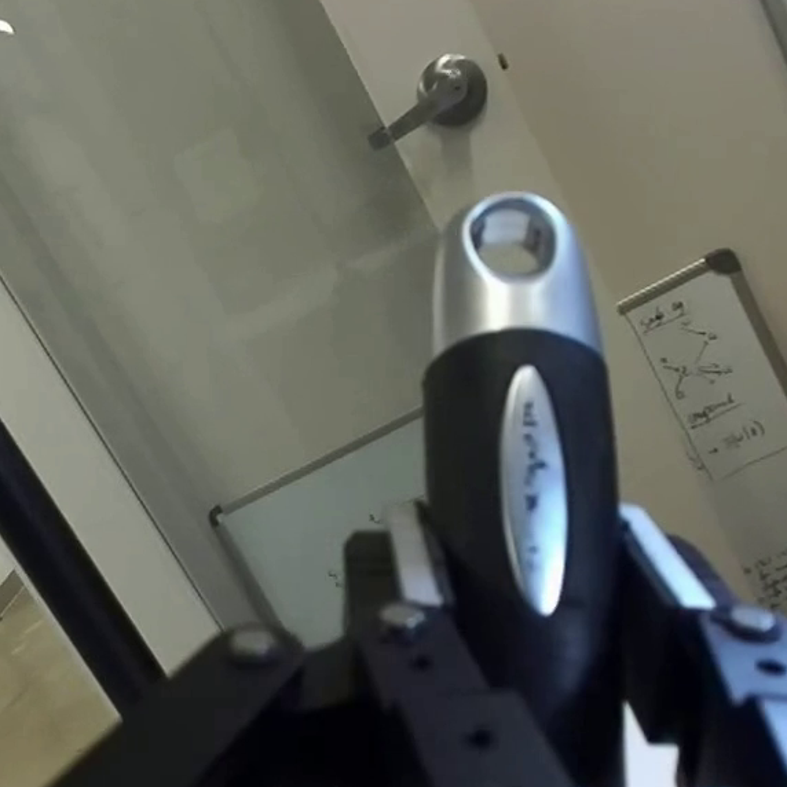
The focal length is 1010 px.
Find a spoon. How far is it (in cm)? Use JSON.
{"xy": [524, 469], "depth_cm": 14.2}
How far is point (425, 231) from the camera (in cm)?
152.0
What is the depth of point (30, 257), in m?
1.599
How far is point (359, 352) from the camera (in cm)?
163.0
